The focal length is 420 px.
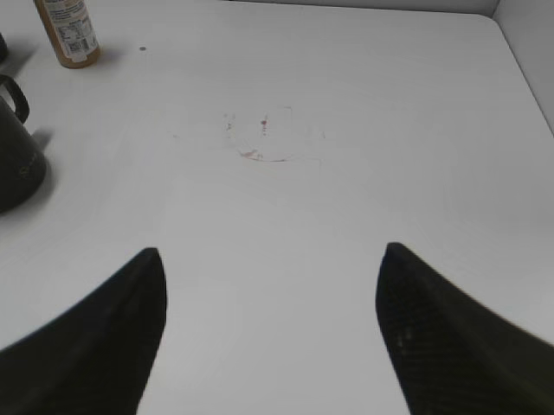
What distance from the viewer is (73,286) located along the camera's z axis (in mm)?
339

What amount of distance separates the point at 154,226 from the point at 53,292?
92 millimetres

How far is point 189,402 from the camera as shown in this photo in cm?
28.9

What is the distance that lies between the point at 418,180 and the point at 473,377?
0.365m

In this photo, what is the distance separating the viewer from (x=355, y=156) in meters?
0.438

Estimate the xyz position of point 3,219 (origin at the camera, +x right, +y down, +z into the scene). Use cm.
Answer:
(-24.2, 2.4, 37.8)

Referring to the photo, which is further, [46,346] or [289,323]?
[289,323]

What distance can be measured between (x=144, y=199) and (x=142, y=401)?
6.90 inches

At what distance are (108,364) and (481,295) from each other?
0.330m

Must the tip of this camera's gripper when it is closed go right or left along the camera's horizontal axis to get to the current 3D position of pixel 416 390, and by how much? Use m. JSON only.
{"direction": "right", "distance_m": 0.033}

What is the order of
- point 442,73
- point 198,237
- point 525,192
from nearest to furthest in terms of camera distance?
1. point 198,237
2. point 525,192
3. point 442,73

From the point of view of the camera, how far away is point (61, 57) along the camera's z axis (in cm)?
50.8

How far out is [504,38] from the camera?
589 millimetres

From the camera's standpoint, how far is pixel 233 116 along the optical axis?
0.472 metres

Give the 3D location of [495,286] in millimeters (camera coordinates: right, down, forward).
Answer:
(176, 77, 348)

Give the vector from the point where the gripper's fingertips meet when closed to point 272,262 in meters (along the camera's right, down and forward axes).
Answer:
(-0.004, 0.034, 0.236)

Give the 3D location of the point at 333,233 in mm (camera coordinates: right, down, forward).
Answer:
(49, 37, 378)

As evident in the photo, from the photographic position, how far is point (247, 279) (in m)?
0.346

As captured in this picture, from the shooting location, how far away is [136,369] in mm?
97

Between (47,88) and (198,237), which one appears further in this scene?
(47,88)

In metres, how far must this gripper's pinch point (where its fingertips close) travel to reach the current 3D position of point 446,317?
0.051

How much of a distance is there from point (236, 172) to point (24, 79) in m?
0.294

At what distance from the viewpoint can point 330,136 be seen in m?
0.457

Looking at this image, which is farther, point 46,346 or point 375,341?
point 375,341

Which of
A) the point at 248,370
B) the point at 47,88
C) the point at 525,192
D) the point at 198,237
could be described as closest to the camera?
the point at 248,370

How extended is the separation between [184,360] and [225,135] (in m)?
0.234

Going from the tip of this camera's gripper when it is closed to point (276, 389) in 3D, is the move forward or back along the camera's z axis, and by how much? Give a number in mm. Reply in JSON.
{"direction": "forward", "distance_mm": 174}
